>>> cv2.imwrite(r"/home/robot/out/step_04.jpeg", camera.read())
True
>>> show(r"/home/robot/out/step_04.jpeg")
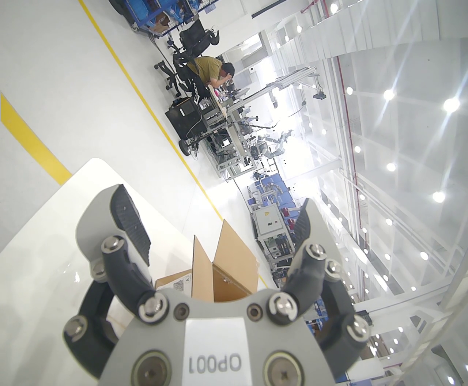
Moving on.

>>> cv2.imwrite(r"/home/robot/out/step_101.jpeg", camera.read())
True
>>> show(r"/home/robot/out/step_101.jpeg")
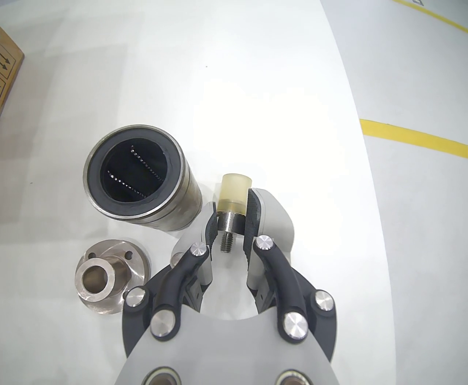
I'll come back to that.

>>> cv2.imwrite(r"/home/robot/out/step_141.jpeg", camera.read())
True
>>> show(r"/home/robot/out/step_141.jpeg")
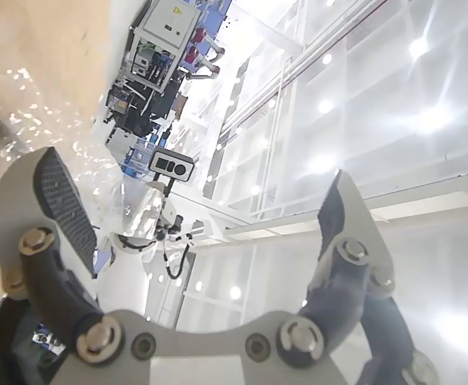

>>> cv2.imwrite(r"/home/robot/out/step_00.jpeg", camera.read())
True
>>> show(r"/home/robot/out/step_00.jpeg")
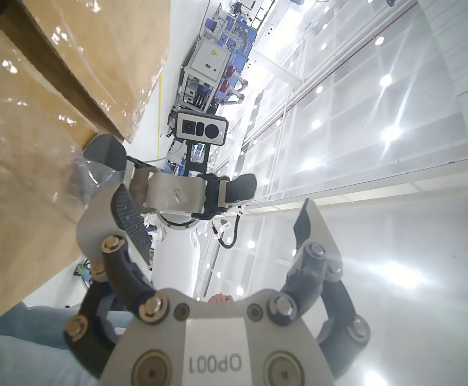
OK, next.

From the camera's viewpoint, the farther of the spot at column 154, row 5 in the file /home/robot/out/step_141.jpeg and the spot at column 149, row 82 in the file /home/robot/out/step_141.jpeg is the spot at column 149, row 82 in the file /home/robot/out/step_141.jpeg.
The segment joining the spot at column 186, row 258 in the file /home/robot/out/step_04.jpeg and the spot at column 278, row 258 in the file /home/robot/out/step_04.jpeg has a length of 509 cm.
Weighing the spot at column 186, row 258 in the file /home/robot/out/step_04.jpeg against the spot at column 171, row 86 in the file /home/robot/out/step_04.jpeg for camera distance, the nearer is the spot at column 186, row 258 in the file /home/robot/out/step_04.jpeg.
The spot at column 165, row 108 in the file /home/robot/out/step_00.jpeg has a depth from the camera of 407 cm.
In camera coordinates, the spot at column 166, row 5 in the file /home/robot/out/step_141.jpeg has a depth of 407 cm.
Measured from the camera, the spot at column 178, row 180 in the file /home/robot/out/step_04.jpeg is 213 cm away.
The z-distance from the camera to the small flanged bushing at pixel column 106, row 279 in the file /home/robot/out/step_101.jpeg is 13 cm.
